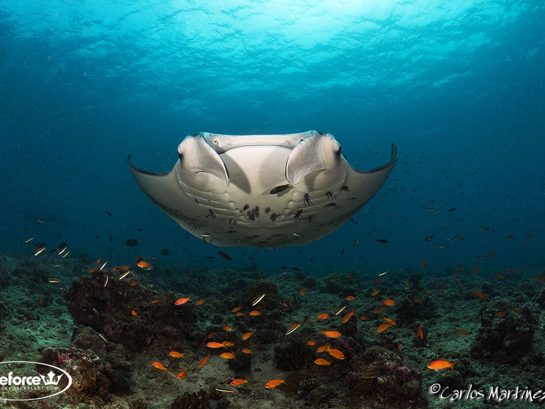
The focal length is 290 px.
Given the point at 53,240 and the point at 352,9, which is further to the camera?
the point at 53,240

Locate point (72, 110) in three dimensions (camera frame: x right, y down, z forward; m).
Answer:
(-23.78, -11.16, 34.04)

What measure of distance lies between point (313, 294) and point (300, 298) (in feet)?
2.40

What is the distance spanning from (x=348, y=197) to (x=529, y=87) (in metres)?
39.7

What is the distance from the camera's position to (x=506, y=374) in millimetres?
4631

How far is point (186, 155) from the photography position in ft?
9.73

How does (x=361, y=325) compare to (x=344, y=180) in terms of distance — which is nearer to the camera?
(x=344, y=180)

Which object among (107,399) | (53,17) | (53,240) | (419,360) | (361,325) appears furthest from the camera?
(53,240)

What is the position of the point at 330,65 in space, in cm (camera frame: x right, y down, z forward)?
(526, -1274, 2715)

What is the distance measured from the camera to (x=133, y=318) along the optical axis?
5.42 m

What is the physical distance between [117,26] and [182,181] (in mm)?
24653

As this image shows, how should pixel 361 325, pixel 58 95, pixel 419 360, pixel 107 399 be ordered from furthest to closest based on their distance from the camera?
pixel 58 95 > pixel 361 325 > pixel 419 360 > pixel 107 399

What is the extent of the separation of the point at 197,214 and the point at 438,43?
28.5 m

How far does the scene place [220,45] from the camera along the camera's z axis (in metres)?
24.1

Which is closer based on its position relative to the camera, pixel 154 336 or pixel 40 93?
pixel 154 336

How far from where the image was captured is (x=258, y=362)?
5333mm

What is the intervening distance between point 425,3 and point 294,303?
2295cm

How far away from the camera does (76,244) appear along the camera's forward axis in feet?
221

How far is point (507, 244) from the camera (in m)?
79.5

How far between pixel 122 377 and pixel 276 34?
25167mm

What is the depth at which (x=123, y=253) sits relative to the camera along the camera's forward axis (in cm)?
5097

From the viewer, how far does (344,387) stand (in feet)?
14.3

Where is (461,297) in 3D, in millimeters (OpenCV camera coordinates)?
(5906, 2926, 9433)
